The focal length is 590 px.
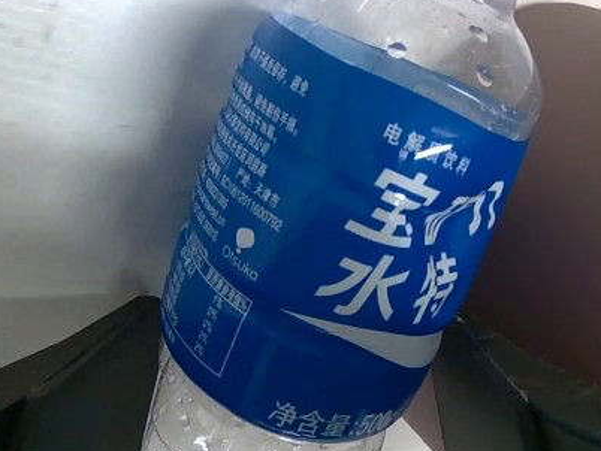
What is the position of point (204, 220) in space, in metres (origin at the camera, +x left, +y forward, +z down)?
(0.018, 0.108, -0.001)

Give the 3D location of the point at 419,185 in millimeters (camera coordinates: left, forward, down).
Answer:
(-19, 94, -6)

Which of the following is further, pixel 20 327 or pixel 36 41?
pixel 20 327

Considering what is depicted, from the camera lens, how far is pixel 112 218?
13.4cm

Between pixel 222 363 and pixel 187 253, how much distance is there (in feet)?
0.072

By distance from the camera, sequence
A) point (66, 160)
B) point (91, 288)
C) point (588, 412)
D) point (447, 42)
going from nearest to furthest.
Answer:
point (588, 412) → point (447, 42) → point (66, 160) → point (91, 288)

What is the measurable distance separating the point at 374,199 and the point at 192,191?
63mm

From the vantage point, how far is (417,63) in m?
0.095

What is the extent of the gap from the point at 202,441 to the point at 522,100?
8.8 centimetres

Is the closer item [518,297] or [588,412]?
[588,412]

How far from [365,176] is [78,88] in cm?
5.9

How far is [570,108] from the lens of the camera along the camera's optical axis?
147mm

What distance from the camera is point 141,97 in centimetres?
12.3

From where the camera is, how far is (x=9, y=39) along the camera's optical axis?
0.334ft

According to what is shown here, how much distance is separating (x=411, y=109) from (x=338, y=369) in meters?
0.046

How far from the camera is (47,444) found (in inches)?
2.48

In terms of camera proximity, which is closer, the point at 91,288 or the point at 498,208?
the point at 498,208

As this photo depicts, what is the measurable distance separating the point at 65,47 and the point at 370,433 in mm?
94

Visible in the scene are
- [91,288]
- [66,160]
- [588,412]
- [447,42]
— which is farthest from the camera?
[91,288]

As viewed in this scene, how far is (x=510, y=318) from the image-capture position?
5.71 inches

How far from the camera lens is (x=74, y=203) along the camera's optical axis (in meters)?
0.126

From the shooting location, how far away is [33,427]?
0.223 ft

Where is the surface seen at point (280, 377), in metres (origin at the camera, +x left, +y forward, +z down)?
(0.004, 0.103, 0.027)
